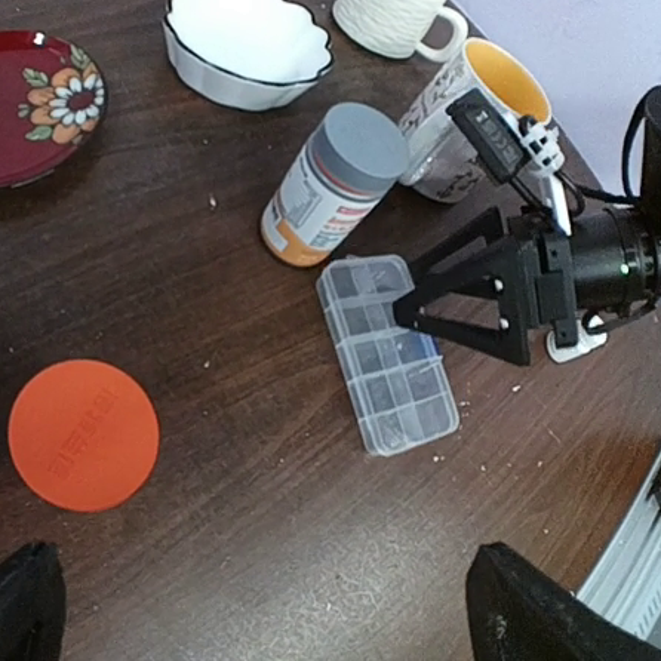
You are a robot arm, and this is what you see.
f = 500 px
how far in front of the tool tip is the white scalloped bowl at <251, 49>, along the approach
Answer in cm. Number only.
38.4

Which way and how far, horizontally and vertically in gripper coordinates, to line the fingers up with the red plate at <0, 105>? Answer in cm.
left by 18.8, then up by 10.2

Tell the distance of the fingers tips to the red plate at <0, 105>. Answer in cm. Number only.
34.2

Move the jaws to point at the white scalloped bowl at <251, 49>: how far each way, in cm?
left by 1.4, then up by 13.9

